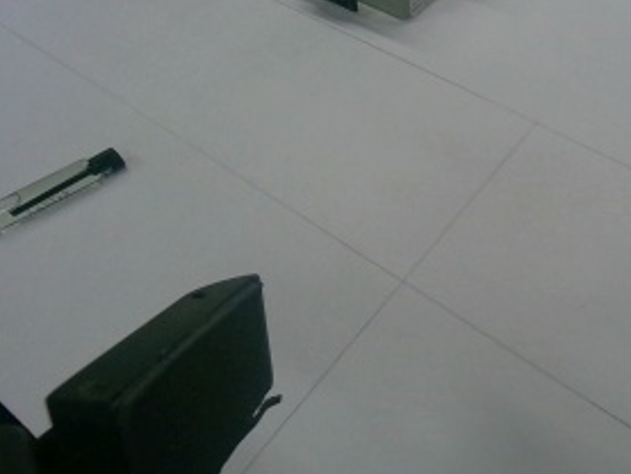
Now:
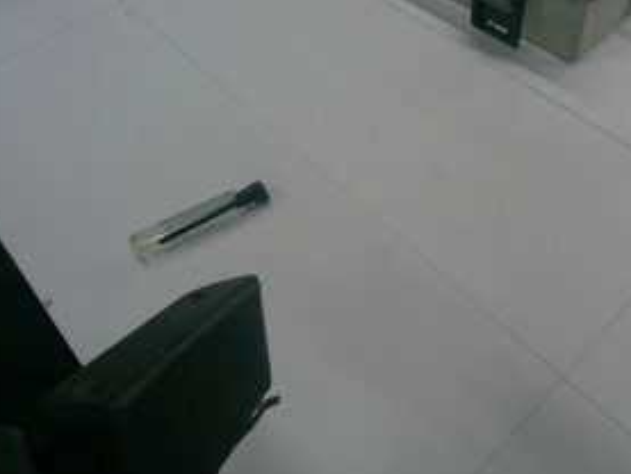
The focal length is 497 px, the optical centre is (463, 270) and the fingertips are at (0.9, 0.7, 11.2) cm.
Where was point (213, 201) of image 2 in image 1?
[65, 170]
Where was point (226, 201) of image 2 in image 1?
[79, 169]
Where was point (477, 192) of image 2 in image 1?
[324, 138]
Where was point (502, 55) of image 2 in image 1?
[343, 19]
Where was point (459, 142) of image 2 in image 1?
[306, 97]
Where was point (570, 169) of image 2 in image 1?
[408, 110]
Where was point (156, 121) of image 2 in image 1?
[1, 105]
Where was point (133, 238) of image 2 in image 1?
out of view
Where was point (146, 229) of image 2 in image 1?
out of view
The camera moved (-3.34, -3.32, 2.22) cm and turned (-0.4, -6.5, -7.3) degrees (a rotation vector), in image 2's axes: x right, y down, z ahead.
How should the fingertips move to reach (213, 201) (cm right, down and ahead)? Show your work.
Match in image 1: (65, 170)
Lens distortion: small
With the camera's turn undone = (65, 170) rotated by (0.4, 6.5, 7.3) degrees = (164, 132)
Parallax in y = 132 - 201 = -69 px
Pixels from centre = 132 - 270 = -138 px
Depth = (focal length · move down - pixels from centre · move ahead) / parallax = (497 · (-3.32) - (-138) · 2.22) / (-69) = (-1650.04 - (-306.36)) / (-69) = -1343.68 / (-69) = 19.5 cm
Right of the camera = (x - centre x) · depth / focal length = (213 - 463) · 19.5 / 497 = -9.8 cm
Down from the camera = (y - centre y) · depth / focal length = (201 - 270) · 19.5 / 497 = -2.7 cm
Offset = (right, down, depth) - fingertips = (-9.8, -2.7, 19.5) - (0.9, 0.7, 11.2) = (-10.7, -3.4, 8.3) cm
Would the fingertips close on that exact spot? no
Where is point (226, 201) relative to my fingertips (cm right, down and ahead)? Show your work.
Match in image 1: (79, 169)
Lens distortion: small
With the camera's turn undone = (79, 169) rotated by (0.4, 6.5, 7.3) degrees = (176, 132)
Parallax in y = 132 - 201 = -69 px
Pixels from centre = 132 - 270 = -138 px
Depth = (focal length · move down - pixels from centre · move ahead) / parallax = (497 · (-3.32) - (-138) · 2.22) / (-69) = (-1650.04 - (-306.36)) / (-69) = -1343.68 / (-69) = 19.5 cm
Right of the camera = (x - centre x) · depth / focal length = (226 - 463) · 19.5 / 497 = -9.3 cm
Down from the camera = (y - centre y) · depth / focal length = (201 - 270) · 19.5 / 497 = -2.7 cm
Offset = (right, down, depth) - fingertips = (-9.3, -2.7, 19.5) - (0.9, 0.7, 11.2) = (-10.2, -3.4, 8.3) cm
Would the fingertips close on that exact spot? no
